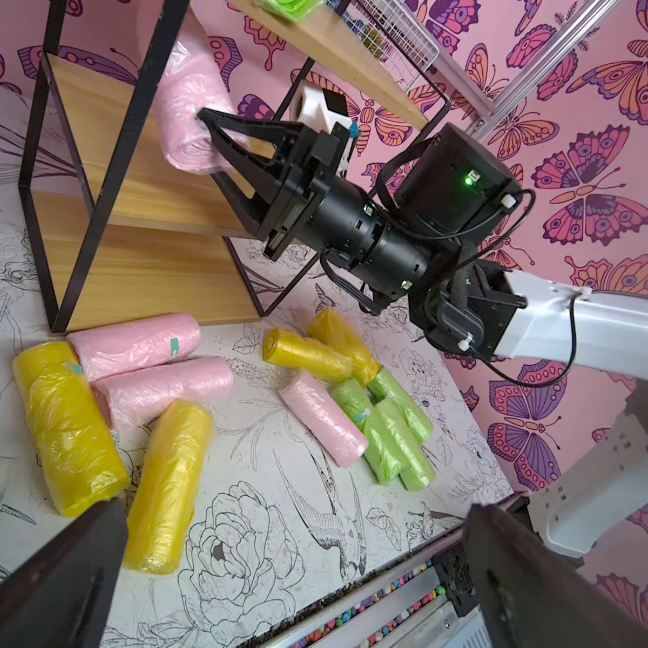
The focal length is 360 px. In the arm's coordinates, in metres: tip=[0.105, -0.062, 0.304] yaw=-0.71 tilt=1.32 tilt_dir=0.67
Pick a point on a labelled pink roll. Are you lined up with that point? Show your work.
Labelled pink roll: pixel (309, 401)
Going straight down, the gripper lands at: (62, 644)
Gap right in the image ≈ 0.200 m
Gap up in the image ≈ 0.246 m
Image right, in the arm's axes = (cos(yaw), sin(yaw)) = (cos(-0.71), sin(-0.71)) = (0.758, -0.652)
Image up, in the arm's axes = (-sin(yaw), cos(yaw)) = (0.652, 0.758)
Move = gap right · image right + gap up · image up = 0.200 · (0.758, -0.652) + 0.246 · (0.652, 0.758) = (0.312, 0.056) m
Target = tip + move = (0.105, -0.062) + (0.312, 0.056) = (0.417, -0.006) m
Length of the move = √(0.312² + 0.056²) = 0.317 m
Lined up (within 0.02 m)? 0.317 ≥ 0.02, so no
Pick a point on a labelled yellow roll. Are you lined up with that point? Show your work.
Labelled yellow roll: pixel (291, 352)
Going straight down, the gripper lands at: (62, 644)
Gap right in the image ≈ 0.169 m
Gap up in the image ≈ 0.313 m
Image right, in the arm's axes = (cos(yaw), sin(yaw)) = (cos(-0.71), sin(-0.71)) = (0.758, -0.652)
Image up, in the arm's axes = (-sin(yaw), cos(yaw)) = (0.652, 0.758)
Move = gap right · image right + gap up · image up = 0.169 · (0.758, -0.652) + 0.313 · (0.652, 0.758) = (0.332, 0.127) m
Target = tip + move = (0.105, -0.062) + (0.332, 0.127) = (0.437, 0.065) m
Length of the move = √(0.332² + 0.127²) = 0.355 m
Lined up (within 0.02 m)? 0.355 ≥ 0.02, so no
